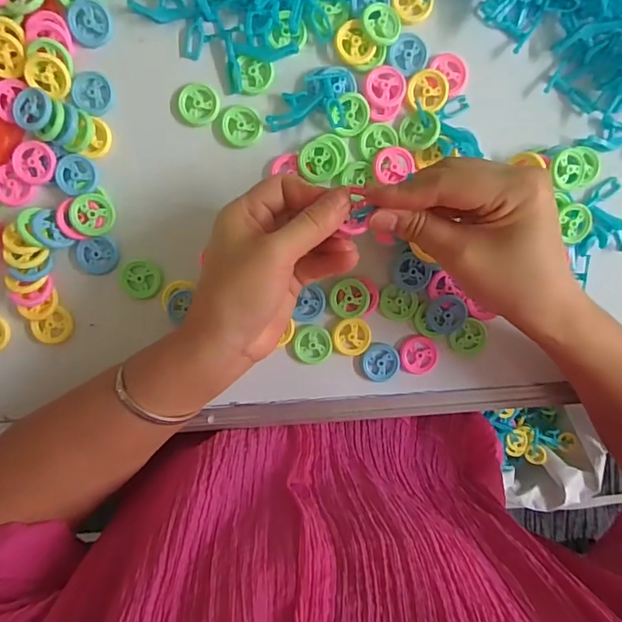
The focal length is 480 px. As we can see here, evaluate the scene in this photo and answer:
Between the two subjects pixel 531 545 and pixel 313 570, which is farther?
pixel 531 545

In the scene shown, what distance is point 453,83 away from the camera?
35.5 centimetres

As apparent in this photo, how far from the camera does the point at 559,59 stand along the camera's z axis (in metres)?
0.355

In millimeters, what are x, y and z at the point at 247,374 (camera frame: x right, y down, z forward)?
(-49, 49, 375)

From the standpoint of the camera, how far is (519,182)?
0.811 feet

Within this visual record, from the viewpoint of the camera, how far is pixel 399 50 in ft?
1.142

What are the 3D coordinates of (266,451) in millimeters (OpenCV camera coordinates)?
(-33, 105, 360)

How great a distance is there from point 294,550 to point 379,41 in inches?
13.45

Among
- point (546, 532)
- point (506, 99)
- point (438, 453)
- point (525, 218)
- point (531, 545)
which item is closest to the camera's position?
point (525, 218)

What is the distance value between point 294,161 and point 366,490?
0.241m

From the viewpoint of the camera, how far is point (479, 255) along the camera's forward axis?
0.266m

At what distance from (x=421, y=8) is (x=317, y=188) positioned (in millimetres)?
169

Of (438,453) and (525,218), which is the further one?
(438,453)

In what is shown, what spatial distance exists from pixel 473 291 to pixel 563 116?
0.186 m

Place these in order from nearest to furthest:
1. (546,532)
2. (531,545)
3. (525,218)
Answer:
(525,218), (531,545), (546,532)

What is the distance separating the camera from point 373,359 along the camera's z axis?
1.219 ft

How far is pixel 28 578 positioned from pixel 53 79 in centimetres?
32.3

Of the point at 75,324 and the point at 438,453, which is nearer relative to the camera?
the point at 75,324

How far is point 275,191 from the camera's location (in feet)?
0.981

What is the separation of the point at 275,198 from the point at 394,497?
0.217 metres

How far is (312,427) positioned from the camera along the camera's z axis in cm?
38.8

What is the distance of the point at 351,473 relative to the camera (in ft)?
1.178

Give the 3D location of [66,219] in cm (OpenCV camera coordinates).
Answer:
(-17.1, -6.4, 33.8)
